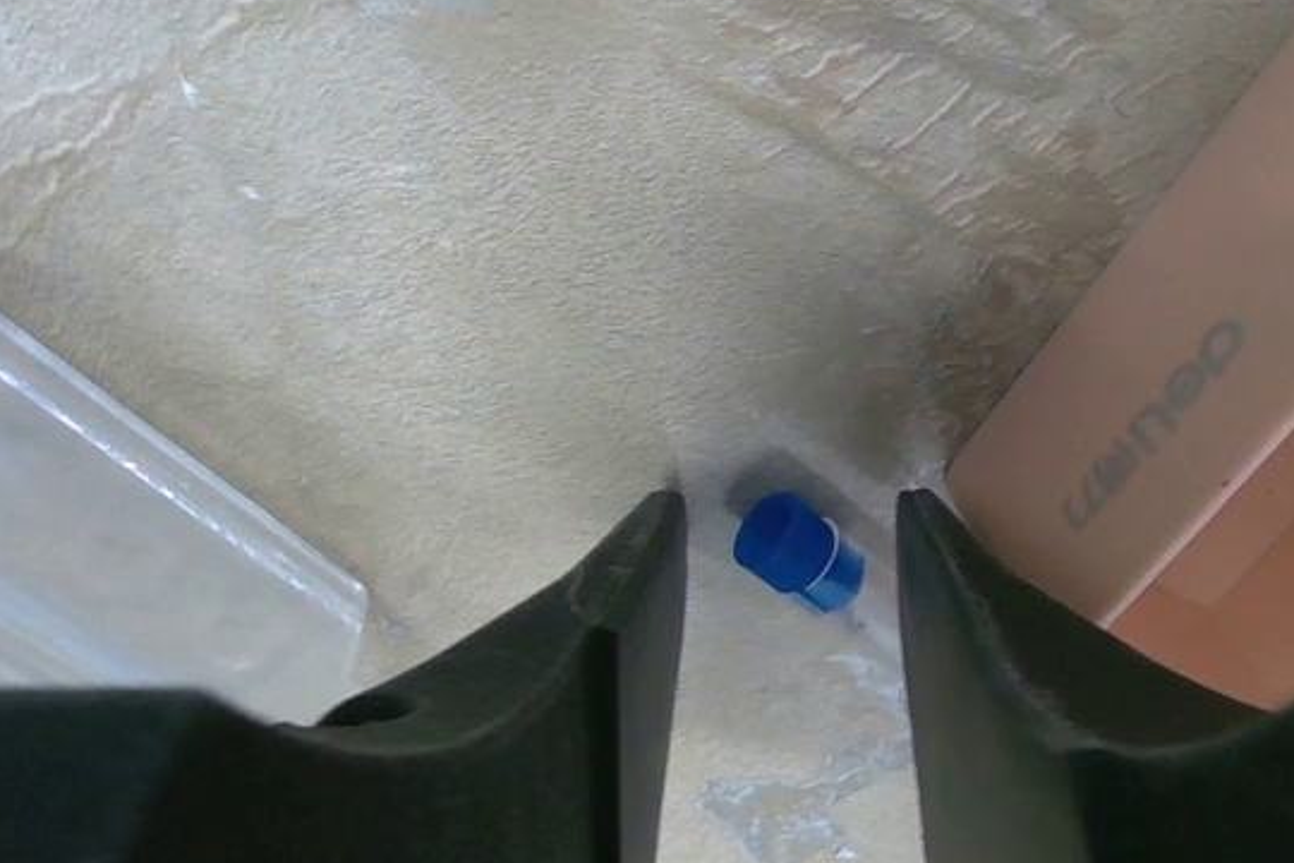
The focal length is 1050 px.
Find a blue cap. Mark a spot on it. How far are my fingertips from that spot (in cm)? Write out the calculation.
Where the fingertips would meet: pixel (789, 506), depth: about 15.0 cm
Blue cap: pixel (791, 550), depth: about 14.9 cm
Forward = object depth - fingertip depth = 14.9 - 15.0 = -0.1 cm
Right of the fingertips: about 0.0 cm
Down from the fingertips: about 0.6 cm
Distance = sqrt(forward^2 + right^2 + down^2) = sqrt((-0.1)^2 + 0.0^2 + 0.6^2) = 0.6 cm
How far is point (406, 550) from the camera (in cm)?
14.8
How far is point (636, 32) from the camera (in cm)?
11.8
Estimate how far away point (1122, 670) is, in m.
0.08
